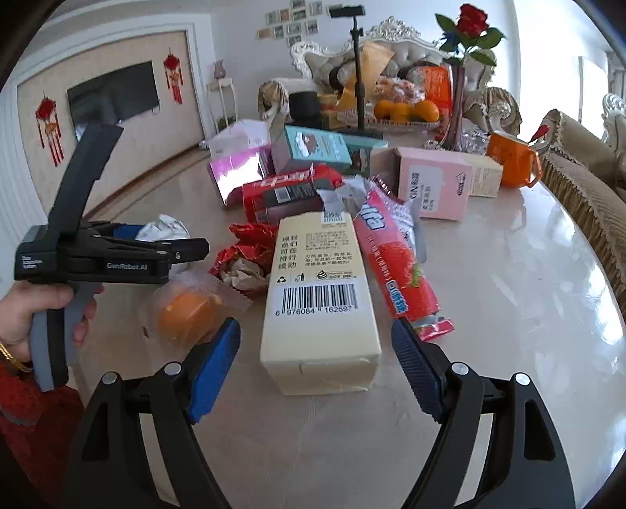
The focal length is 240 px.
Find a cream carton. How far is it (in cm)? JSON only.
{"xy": [320, 343], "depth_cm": 8.4}
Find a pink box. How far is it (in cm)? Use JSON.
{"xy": [440, 175], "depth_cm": 19.5}
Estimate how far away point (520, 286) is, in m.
0.146
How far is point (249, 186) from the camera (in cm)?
23.6
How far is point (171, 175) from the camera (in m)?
2.239
